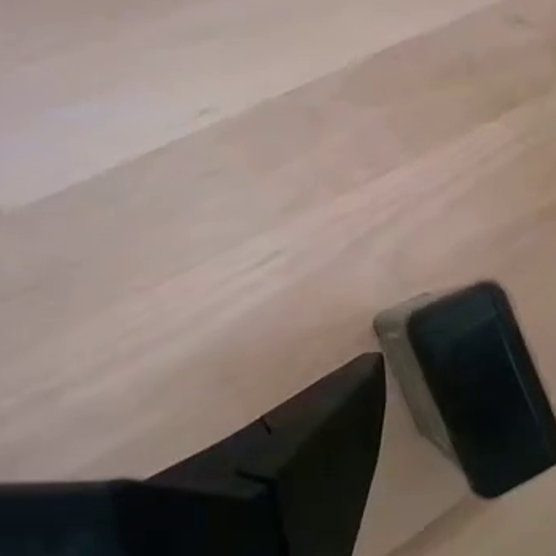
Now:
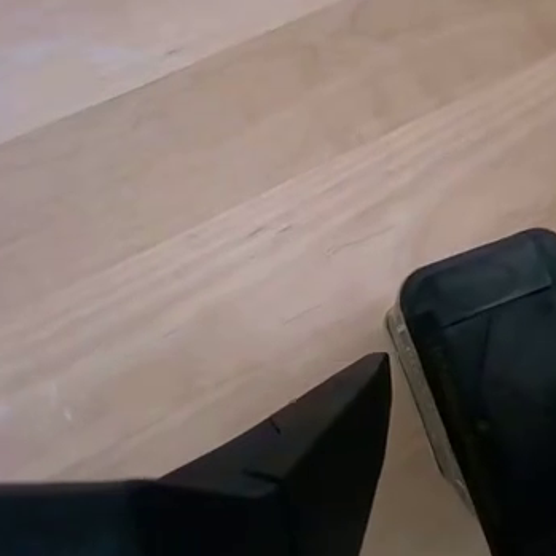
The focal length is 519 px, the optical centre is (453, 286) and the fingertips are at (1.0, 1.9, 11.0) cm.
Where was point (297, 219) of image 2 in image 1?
[306, 245]
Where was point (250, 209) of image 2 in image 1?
[269, 238]
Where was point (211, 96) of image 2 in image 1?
[236, 147]
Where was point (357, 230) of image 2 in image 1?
[353, 254]
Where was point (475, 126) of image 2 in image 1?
[441, 173]
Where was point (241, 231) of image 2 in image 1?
[263, 255]
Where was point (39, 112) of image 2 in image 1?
[99, 160]
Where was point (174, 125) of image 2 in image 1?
[208, 171]
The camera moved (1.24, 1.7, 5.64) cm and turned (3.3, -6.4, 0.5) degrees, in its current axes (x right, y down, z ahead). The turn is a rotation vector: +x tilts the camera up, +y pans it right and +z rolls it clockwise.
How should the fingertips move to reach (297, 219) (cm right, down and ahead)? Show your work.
Same point in image 1: (306, 245)
Lens distortion: small
Corrected for the turn = (306, 245) rotated by (-3.3, 6.4, -0.5) degrees = (367, 277)
Shift in x = 367 − 297 = 70 px
Pixels from centre = 367 − 453 = -86 px
Depth = (focal length × move right − pixels from centre × move ahead) / shift = (519 × 1.24 − (-86) × 5.64) / 70 = (643.56 − (-485.04)) / 70 = 1128.6 / 70 = 16.1 cm
Right of the camera = (x − centre x) × depth / focal length = (297 − 453) × 16.1 / 519 = -4.8 cm
Down from the camera = (y − centre y) × depth / focal length = (219 − 286) × 16.1 / 519 = -2.1 cm
Offset = (right, down, depth) − fingertips = (-4.8, -2.1, 16.1) − (1.0, 1.9, 11.0) = (-5.8, -4.0, 5.1) cm
Between the fingers? no
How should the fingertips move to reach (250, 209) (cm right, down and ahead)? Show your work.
Same point in image 1: (269, 238)
Lens distortion: small
Corrected for the turn = (269, 238) rotated by (-3.3, 6.4, -0.5) degrees = (332, 270)
Shift in x = 332 − 250 = 82 px
Pixels from centre = 332 − 453 = -121 px
Depth = (focal length × move right − pixels from centre × move ahead) / shift = (519 × 1.24 − (-121) × 5.64) / 82 = (643.56 − (-682.44)) / 82 = 1326 / 82 = 16.2 cm
Right of the camera = (x − centre x) × depth / focal length = (250 − 453) × 16.2 / 519 = -6.3 cm
Down from the camera = (y − centre y) × depth / focal length = (209 − 286) × 16.2 / 519 = -2.4 cm
Offset = (right, down, depth) − fingertips = (-6.3, -2.4, 16.2) − (1.0, 1.9, 11.0) = (-7.3, -4.3, 5.2) cm
Between the fingers? no
